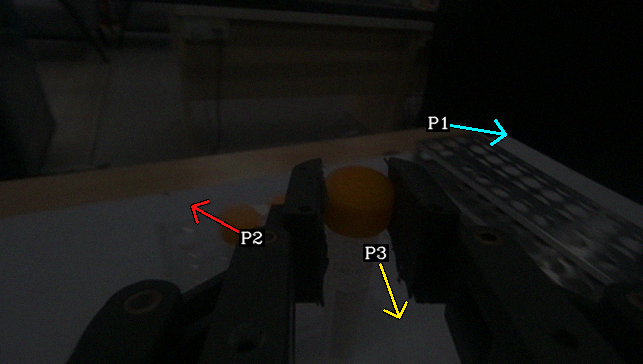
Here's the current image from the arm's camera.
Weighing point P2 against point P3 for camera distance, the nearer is point P3.
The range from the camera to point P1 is 126.5 cm.
